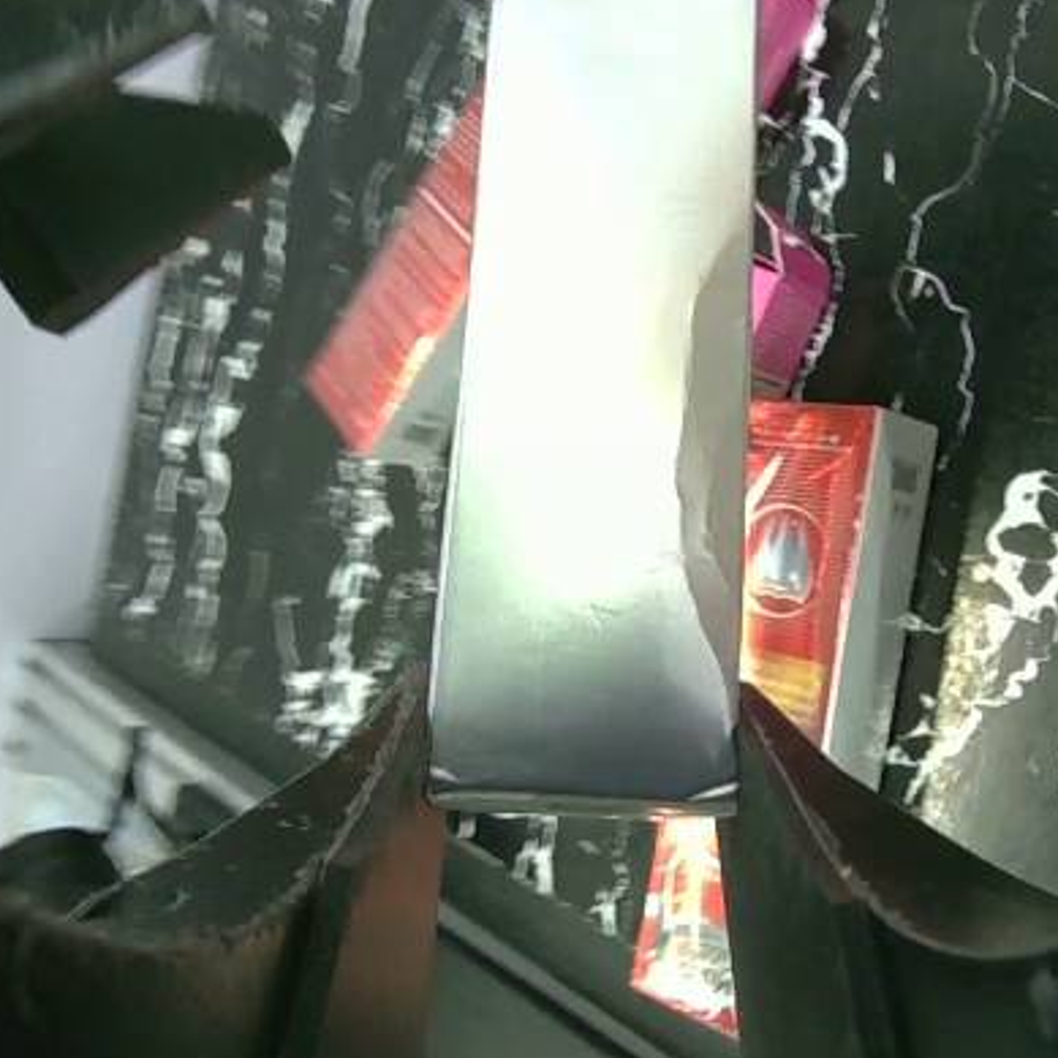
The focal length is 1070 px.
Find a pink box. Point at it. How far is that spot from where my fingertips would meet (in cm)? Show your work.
Where the fingertips would meet: at (588, 705), depth: about 14.9 cm
Pink box: at (792, 276), depth: about 33.8 cm
Forward = object depth - fingertip depth = 33.8 - 14.9 = 18.9 cm
Right of the fingertips: about 6.3 cm
Down from the fingertips: about -11.2 cm
Distance = sqrt(forward^2 + right^2 + down^2) = sqrt(18.9^2 + 6.3^2 + (-11.2)^2) = 22.9 cm
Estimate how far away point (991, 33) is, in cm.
33.4
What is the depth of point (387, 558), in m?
0.494
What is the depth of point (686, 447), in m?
0.132
